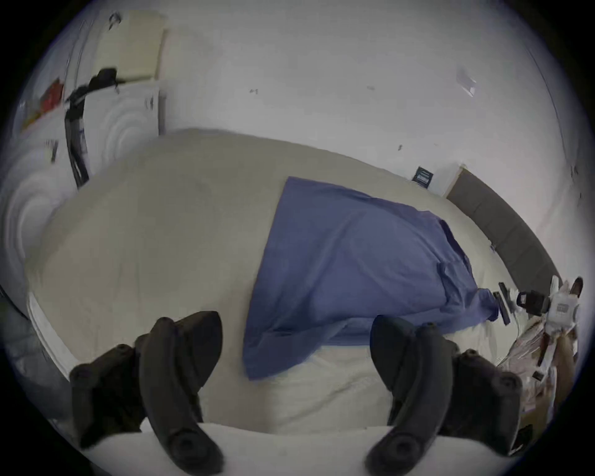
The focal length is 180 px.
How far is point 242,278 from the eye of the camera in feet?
0.85

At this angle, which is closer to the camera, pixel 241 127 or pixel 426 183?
pixel 241 127

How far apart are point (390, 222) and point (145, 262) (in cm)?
59.3

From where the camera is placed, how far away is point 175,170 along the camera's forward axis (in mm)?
447

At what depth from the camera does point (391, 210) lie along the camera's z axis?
508 mm

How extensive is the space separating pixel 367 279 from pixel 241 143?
816 millimetres

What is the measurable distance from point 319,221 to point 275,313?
0.775 feet

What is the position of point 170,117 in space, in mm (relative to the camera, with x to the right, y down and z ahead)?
(-858, -816, 791)

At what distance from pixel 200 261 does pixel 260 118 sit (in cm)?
96.5

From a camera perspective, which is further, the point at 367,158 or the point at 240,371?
the point at 367,158

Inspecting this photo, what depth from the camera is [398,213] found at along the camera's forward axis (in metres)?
0.51

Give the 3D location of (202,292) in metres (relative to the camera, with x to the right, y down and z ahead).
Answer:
(-0.141, 0.079, 0.228)

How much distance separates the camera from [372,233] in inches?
16.30

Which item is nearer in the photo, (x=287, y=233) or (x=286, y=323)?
(x=286, y=323)

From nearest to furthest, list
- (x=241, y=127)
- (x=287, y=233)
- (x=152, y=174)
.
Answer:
(x=287, y=233) → (x=152, y=174) → (x=241, y=127)

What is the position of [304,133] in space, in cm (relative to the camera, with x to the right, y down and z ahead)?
(4.2, -63.5, 93.4)

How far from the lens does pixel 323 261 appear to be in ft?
1.03

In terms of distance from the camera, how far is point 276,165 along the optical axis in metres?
0.60

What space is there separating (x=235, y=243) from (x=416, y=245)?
1.535 feet

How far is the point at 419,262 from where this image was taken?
38.2 cm

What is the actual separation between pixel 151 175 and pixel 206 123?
70.9 centimetres

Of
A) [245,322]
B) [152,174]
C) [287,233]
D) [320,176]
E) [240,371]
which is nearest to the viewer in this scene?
[240,371]

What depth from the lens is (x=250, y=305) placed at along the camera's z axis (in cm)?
23.2
